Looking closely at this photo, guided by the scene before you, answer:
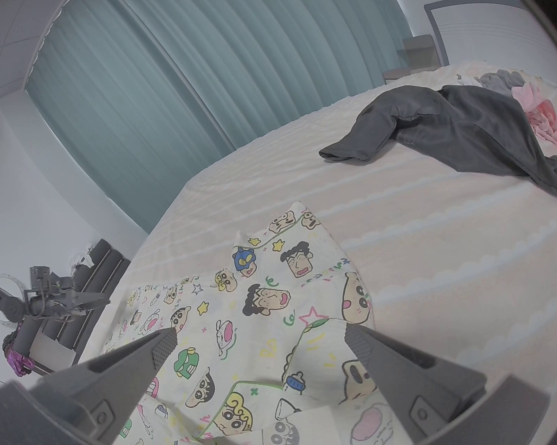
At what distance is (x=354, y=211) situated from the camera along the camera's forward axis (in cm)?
26.5

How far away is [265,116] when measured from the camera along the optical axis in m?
1.26

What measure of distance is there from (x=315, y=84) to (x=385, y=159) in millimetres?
1164

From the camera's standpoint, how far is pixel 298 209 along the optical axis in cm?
30.6

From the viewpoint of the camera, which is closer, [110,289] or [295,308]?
[295,308]

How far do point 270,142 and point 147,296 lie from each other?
0.80 metres

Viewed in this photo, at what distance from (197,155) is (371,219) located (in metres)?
1.60

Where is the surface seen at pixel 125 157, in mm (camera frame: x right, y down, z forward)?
(-1507, -703, 1373)

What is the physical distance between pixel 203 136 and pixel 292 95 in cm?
76.7

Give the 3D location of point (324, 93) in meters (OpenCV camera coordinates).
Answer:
(0.350, -0.935, 1.153)

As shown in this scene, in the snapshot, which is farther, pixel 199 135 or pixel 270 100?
pixel 199 135

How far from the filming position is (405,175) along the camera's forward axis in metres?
0.27

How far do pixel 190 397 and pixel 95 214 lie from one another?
93.38 inches

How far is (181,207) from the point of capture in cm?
78.6

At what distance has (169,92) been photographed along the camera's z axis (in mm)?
1085

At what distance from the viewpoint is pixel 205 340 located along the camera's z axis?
204 millimetres

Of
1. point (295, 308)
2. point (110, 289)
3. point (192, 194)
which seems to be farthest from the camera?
point (110, 289)

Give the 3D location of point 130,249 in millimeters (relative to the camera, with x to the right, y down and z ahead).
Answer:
(-1802, 292, 1744)

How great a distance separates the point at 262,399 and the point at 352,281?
5.53 inches

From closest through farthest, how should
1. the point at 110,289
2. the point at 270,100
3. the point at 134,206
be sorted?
1. the point at 270,100
2. the point at 110,289
3. the point at 134,206

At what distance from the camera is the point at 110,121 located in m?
1.12

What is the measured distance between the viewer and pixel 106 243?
1466 mm
